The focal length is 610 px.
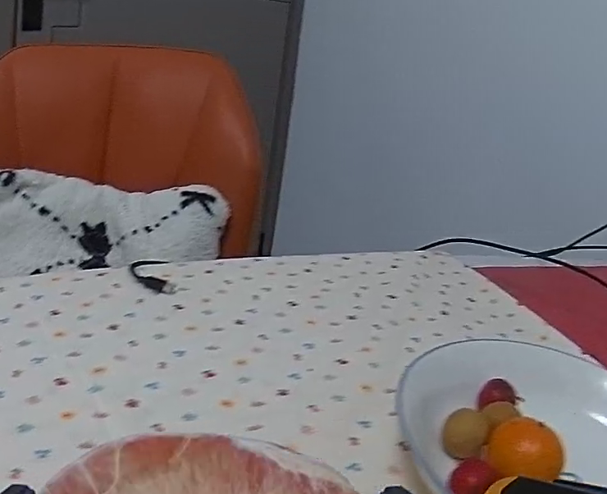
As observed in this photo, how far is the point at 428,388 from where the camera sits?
33.0 cm

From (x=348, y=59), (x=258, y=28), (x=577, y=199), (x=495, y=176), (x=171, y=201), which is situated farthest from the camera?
(x=258, y=28)

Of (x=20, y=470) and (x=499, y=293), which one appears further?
(x=499, y=293)

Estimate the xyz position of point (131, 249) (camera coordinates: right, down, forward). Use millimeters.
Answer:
(-226, 1, 788)

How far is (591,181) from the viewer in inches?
39.60

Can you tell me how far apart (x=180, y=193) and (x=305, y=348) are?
0.474 metres

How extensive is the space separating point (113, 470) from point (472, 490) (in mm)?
196

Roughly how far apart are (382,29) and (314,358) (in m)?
1.267

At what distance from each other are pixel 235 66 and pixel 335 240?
59.0 centimetres

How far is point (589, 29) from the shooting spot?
975 mm

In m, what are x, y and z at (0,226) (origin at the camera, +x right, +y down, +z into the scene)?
(-0.390, -0.036, 0.728)

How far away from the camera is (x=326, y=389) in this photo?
0.365 meters

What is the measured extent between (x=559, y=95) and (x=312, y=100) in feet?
2.859

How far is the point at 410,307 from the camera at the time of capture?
50.5cm

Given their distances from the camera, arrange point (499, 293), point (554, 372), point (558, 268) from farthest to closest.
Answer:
point (558, 268), point (499, 293), point (554, 372)

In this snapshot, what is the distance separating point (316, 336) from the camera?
1.412ft

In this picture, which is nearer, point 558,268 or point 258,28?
point 558,268

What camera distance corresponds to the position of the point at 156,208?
0.814 metres

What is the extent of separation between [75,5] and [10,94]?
0.766 m

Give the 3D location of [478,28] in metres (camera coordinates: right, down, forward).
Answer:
(0.379, -0.470, 1.207)

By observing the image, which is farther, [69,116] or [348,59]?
[348,59]

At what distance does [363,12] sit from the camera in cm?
153.9

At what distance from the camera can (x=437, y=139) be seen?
135.2 cm
